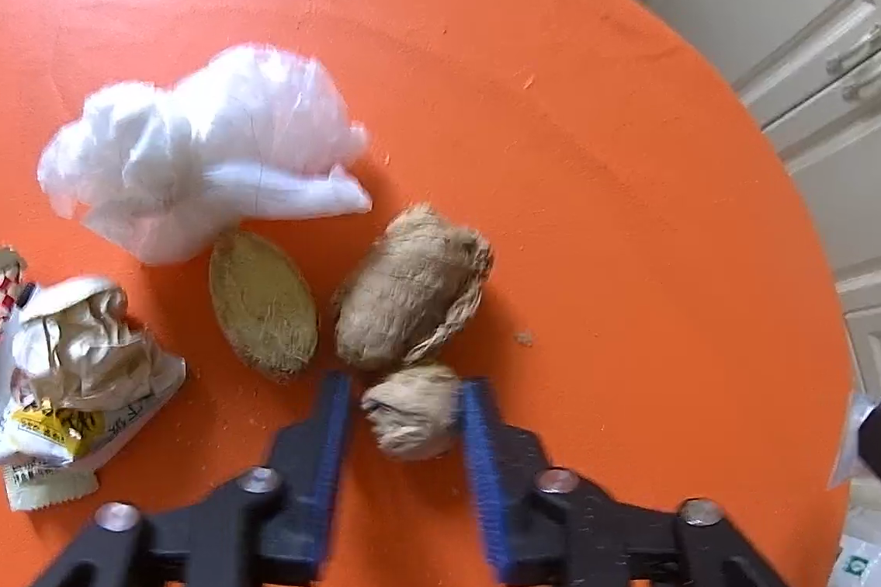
In this photo, would you say the crumpled white plastic bag seen at (200, 166) is down or up from the half ginger slice?
a: down b: up
b
which direction does the crumpled white plastic bag seen at (200, 166) have to move sideways to be centered in the pic?
a: left b: right
b
Right or left? Which way must the half ginger slice be moved for it to appear horizontally centred in the photo?
a: right b: left
a
